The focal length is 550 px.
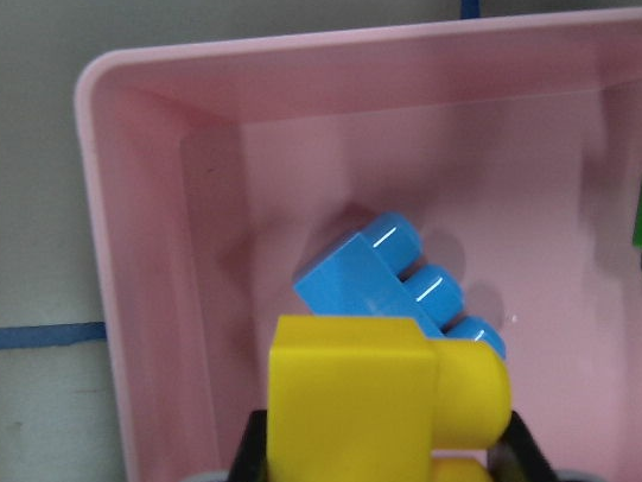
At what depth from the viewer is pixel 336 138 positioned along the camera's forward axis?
10.62 inches

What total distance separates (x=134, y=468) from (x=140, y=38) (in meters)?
0.190

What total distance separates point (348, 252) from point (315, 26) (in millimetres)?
113

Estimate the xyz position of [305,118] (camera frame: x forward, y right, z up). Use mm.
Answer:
(268, -7, 60)

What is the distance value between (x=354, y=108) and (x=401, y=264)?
7.7cm

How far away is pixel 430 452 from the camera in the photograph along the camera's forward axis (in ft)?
0.408

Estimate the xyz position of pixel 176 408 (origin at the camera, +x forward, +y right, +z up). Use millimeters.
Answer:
(219, -57, -66)

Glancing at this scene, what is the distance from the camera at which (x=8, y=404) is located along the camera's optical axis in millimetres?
272

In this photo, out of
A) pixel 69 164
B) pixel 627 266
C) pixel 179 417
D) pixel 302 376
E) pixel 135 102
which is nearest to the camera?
pixel 302 376

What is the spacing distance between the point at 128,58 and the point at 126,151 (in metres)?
0.036

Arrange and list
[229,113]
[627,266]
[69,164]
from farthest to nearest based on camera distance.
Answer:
[627,266] → [69,164] → [229,113]

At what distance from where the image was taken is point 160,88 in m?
0.192

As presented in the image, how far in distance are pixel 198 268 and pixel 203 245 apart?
0.012 m

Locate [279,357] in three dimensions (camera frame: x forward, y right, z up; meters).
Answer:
(0.121, -0.009, -0.025)

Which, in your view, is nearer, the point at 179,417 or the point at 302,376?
the point at 302,376

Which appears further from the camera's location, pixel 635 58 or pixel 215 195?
pixel 215 195

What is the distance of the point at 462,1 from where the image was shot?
27.1cm

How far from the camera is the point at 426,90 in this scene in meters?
0.240

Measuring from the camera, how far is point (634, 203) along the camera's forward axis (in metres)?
0.284

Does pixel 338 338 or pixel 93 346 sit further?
pixel 93 346

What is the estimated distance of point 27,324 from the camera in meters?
0.269

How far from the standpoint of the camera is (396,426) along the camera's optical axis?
12.2 cm

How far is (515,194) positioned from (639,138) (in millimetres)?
73
